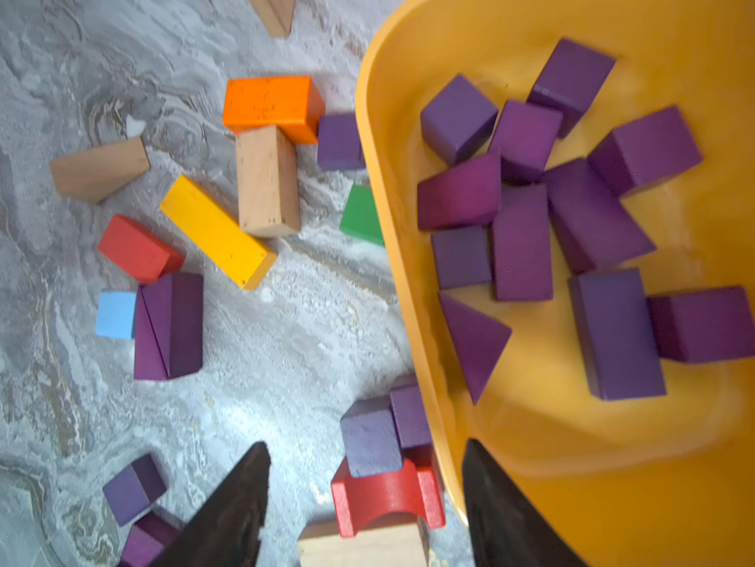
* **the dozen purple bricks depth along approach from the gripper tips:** 10.0 centimetres
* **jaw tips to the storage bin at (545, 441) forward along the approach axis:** 5.8 centimetres
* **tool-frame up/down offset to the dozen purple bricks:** up 2.8 centimetres
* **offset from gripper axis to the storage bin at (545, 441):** right 10.1 centimetres, down 6.6 centimetres
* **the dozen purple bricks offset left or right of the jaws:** right 8.4 centimetres
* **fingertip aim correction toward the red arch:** right 1.4 centimetres, down 9.4 centimetres
